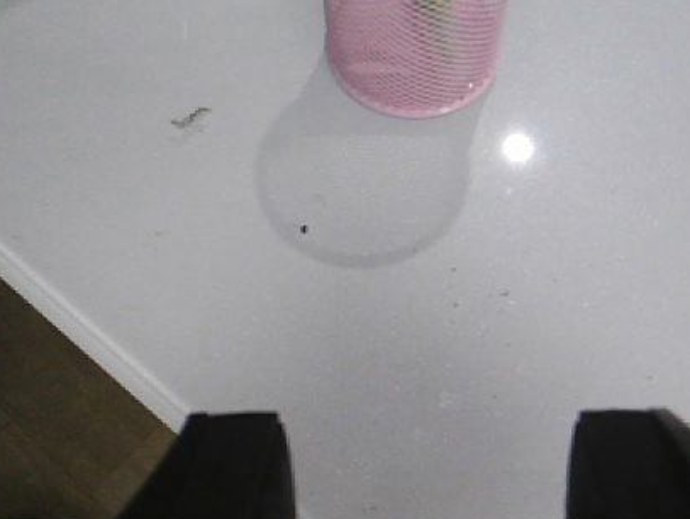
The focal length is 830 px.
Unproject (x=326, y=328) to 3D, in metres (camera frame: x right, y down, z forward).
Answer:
(-0.007, 0.027, 0.335)

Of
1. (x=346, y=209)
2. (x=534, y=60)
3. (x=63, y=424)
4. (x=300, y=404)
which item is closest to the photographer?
(x=300, y=404)

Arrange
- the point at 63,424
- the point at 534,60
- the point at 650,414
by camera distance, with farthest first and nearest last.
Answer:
the point at 63,424 → the point at 534,60 → the point at 650,414

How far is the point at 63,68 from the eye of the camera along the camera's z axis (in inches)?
15.32

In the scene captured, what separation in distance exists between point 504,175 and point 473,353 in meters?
0.08

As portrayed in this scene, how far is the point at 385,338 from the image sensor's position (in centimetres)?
33.3

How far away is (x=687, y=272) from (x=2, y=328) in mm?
970

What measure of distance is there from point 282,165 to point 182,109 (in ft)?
0.18

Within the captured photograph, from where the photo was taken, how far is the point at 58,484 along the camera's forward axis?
1.03 meters

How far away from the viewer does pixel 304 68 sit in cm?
38.8

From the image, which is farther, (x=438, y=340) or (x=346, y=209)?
(x=346, y=209)

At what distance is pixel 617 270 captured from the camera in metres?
0.34

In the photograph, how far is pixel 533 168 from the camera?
1.189 ft

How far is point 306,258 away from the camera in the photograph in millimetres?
348

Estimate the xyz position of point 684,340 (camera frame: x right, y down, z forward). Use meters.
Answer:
(0.136, 0.032, 0.328)

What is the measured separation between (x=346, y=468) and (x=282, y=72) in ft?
0.60

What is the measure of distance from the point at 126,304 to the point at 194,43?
0.13 m

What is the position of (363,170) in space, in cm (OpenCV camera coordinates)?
(0.8, -3.9, 36.5)

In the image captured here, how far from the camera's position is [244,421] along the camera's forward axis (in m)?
0.11

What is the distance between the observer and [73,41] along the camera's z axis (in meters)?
0.40

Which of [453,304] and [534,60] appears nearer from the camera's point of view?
[453,304]

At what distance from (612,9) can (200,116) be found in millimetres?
203

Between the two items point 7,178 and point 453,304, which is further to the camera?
point 7,178
